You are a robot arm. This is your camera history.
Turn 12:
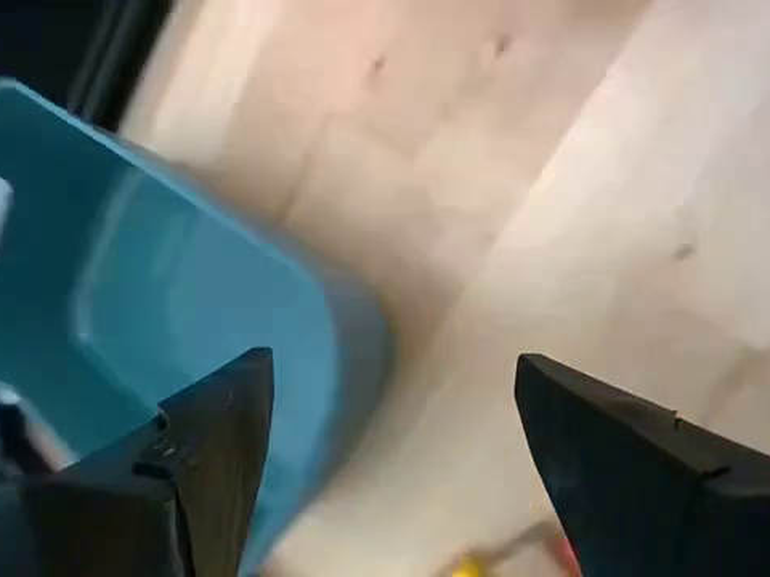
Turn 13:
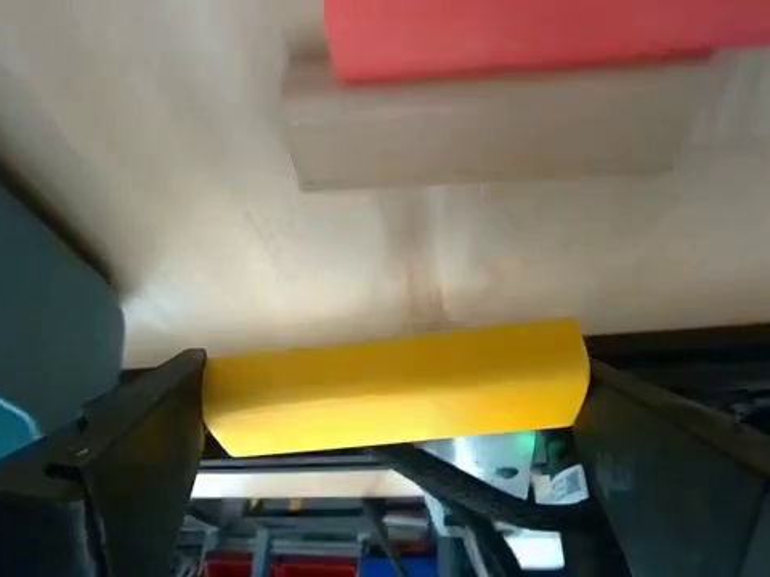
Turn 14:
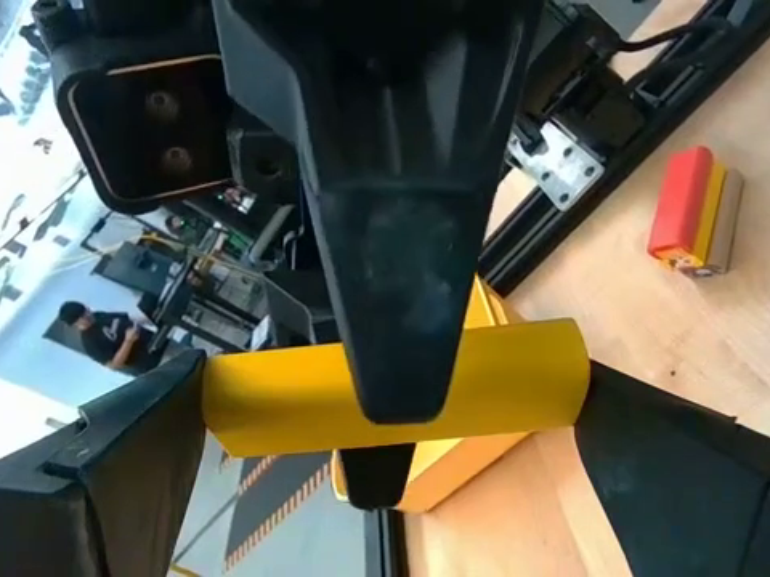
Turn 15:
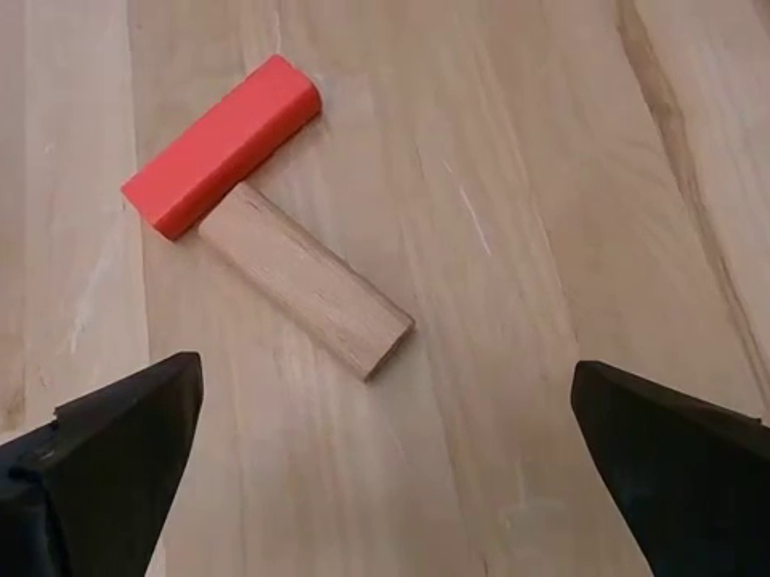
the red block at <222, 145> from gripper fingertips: 12.1 cm
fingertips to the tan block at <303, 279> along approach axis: 6.9 cm
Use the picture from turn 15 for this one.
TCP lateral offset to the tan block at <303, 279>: 2.7 cm to the left
